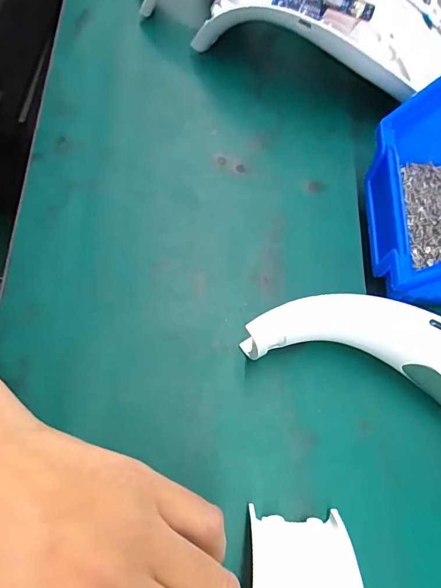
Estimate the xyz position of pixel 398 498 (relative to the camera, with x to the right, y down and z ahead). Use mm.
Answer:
(88, 101, 196)

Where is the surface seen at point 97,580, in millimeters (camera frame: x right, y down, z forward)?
(-32, 73, 97)

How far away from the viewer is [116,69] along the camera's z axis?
1.041 feet

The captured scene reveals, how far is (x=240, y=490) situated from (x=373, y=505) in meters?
0.066

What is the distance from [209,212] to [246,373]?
4.08 inches

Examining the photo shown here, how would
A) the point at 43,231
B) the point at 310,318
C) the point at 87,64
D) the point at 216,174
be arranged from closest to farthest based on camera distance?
the point at 310,318
the point at 43,231
the point at 216,174
the point at 87,64

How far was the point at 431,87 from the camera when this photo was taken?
23.6cm

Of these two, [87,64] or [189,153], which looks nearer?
[189,153]

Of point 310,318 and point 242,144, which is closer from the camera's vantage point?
point 310,318

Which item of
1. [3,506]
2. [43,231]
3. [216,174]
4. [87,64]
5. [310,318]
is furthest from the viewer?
[87,64]

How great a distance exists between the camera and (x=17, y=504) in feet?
0.351

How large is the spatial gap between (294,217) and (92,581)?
226 millimetres

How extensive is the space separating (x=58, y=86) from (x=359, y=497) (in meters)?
0.320

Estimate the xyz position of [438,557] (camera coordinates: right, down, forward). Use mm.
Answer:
(103, 124, 184)

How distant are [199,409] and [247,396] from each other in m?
0.026

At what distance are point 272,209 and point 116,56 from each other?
0.165 m

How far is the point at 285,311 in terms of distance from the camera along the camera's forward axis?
0.635 feet

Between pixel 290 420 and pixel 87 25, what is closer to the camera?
pixel 290 420

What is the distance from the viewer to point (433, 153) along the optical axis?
0.263 meters

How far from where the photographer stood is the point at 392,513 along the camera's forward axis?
19.4cm

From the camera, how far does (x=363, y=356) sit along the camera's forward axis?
22.0 cm

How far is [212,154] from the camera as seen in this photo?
0.284 metres

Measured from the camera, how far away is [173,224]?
25.6 cm
